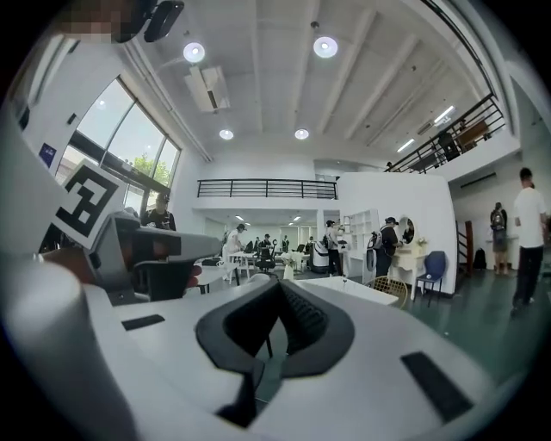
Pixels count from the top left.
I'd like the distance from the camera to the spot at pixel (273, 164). Somewhere near 529.8 centimeters.
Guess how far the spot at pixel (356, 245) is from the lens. About 352.9 centimeters from the camera.
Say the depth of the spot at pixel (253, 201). The camera is 490.2 centimeters from the spot at pixel (253, 201).
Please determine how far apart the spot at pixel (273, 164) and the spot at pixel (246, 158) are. It's about 121.3 centimeters.
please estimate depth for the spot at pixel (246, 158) The depth is 529.0 centimeters.
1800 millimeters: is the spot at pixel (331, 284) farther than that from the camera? No.
